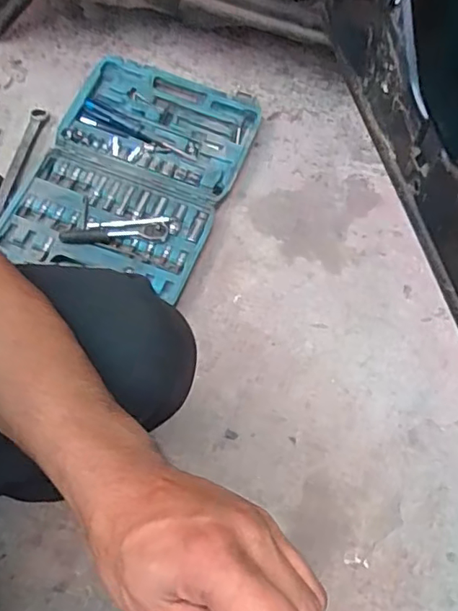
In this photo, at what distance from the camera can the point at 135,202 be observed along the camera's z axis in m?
0.859

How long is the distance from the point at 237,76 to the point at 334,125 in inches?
7.63

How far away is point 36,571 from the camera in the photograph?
2.107ft

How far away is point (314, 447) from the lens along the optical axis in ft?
2.316

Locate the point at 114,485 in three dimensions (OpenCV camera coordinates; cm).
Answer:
(-5.6, 8.8, 26.4)

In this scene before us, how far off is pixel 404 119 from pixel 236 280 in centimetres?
42.4

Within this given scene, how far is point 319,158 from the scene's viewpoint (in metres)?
0.919

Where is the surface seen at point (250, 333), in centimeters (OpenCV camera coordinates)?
(3.1, 4.0, 77.9)

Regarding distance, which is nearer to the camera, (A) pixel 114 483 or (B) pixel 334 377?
(A) pixel 114 483

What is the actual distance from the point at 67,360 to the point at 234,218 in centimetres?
57.4

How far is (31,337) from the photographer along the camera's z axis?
32.7 centimetres

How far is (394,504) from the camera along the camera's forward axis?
2.207ft

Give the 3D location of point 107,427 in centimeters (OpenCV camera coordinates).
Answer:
(-6.6, 6.7, 29.8)

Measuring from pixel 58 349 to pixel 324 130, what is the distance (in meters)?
0.750

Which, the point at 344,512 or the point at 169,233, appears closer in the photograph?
the point at 344,512

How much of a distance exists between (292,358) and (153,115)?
0.475 metres

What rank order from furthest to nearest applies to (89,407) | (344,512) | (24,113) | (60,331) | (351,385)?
1. (24,113)
2. (351,385)
3. (344,512)
4. (60,331)
5. (89,407)

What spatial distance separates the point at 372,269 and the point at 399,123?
0.417m

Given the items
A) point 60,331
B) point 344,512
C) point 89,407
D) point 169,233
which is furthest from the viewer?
point 169,233

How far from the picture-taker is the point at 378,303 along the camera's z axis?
0.799m

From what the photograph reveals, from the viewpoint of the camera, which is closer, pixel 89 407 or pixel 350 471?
pixel 89 407

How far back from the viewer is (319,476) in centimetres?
69.0

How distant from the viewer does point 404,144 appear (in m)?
0.432
